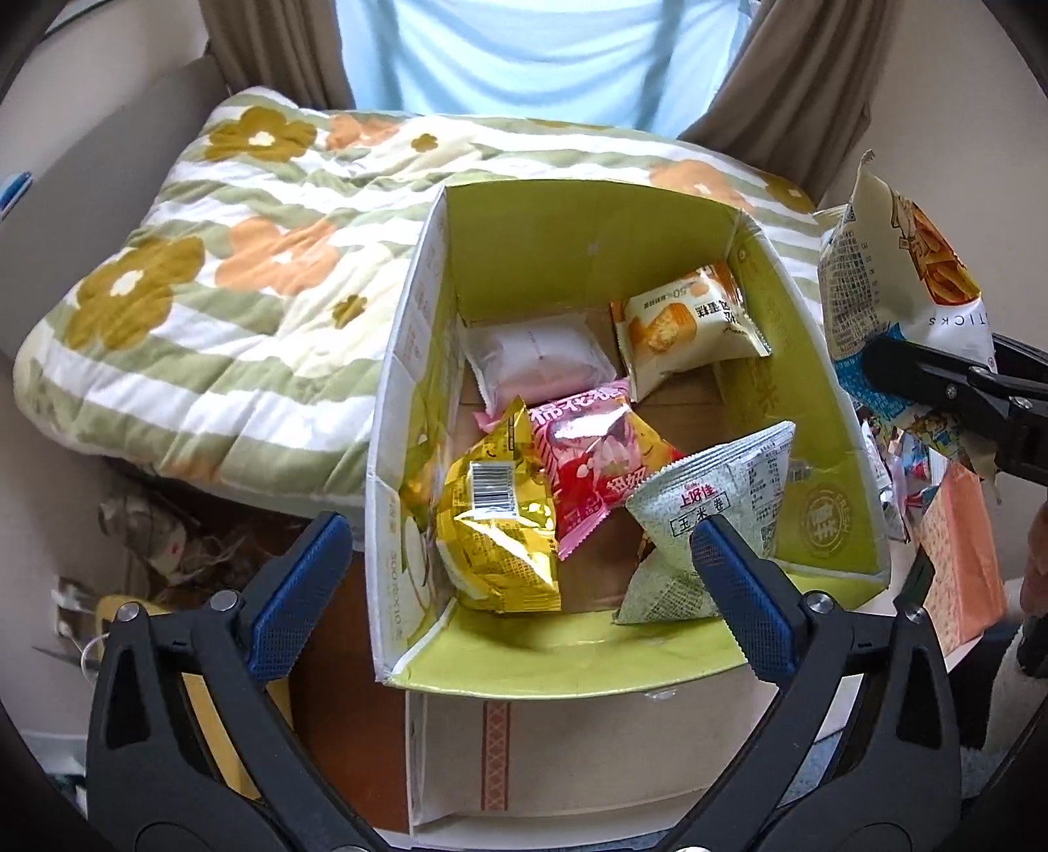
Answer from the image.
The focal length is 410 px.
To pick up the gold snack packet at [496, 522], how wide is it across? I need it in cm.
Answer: 6.4
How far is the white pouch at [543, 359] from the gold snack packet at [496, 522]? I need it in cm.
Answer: 14.0
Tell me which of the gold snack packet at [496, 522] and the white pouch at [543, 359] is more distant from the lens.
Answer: white pouch
